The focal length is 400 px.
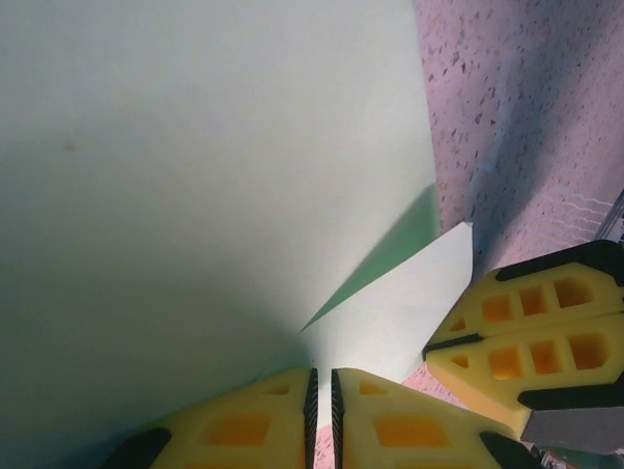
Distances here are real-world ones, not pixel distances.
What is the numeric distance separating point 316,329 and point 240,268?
2.9 centimetres

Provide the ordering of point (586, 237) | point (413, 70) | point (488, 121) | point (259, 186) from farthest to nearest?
point (586, 237) → point (488, 121) → point (413, 70) → point (259, 186)

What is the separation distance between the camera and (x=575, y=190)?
0.264 m

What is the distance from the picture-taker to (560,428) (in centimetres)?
11.9

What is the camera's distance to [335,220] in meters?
0.084

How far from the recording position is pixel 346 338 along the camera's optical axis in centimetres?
10.0

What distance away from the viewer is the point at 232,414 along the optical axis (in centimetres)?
6.8

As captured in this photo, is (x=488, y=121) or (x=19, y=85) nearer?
(x=19, y=85)

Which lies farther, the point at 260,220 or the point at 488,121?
the point at 488,121

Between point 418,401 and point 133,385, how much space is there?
1.88 inches

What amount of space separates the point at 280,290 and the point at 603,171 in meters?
0.356

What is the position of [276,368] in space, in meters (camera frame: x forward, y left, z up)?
(0.085, 0.008, -0.028)

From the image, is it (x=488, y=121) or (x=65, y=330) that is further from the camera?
(x=488, y=121)

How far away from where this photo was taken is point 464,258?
136 mm

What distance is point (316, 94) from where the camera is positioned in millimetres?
69

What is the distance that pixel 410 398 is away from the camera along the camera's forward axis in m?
0.072

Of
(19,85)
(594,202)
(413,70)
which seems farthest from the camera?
(594,202)

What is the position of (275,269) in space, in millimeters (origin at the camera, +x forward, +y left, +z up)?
(75, 7, -6)

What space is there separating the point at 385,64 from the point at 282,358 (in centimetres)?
6.3

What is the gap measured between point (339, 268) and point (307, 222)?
1.7 centimetres

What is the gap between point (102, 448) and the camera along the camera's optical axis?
0.199 ft

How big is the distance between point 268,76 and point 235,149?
0.040 feet

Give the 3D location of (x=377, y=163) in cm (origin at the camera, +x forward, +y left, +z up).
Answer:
(8.8, -1.4, 1.5)
